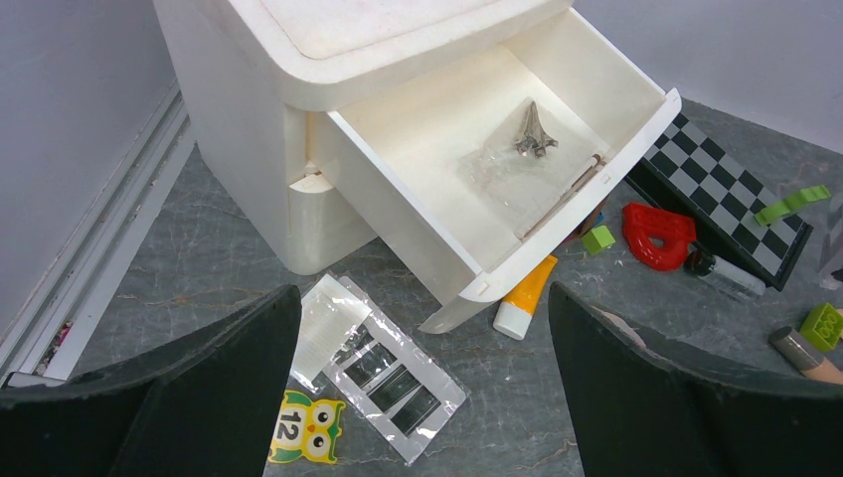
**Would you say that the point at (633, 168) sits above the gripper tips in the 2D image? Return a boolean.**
True.

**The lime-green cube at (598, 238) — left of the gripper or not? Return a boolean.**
False

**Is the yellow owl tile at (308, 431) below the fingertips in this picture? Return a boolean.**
True.

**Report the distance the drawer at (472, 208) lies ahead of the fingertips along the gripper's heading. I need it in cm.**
Along the gripper's pointing direction, the drawer at (472, 208) lies ahead of the fingertips by 13.4cm.

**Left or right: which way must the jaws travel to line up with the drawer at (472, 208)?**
In the photo, the drawer at (472, 208) is found to the right of the gripper.

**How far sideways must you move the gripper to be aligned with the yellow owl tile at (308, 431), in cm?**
Seen from the wrist camera, the yellow owl tile at (308, 431) is offset from the fingertips by 9.5cm to the left.

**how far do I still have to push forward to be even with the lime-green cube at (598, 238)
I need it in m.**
Along the gripper's pointing direction, the lime-green cube at (598, 238) lies ahead of the fingertips by 0.244m.

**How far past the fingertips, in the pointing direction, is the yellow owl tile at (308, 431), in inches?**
In the pointing direction, the distance still to close between the jaws and the yellow owl tile at (308, 431) is 0.8in.

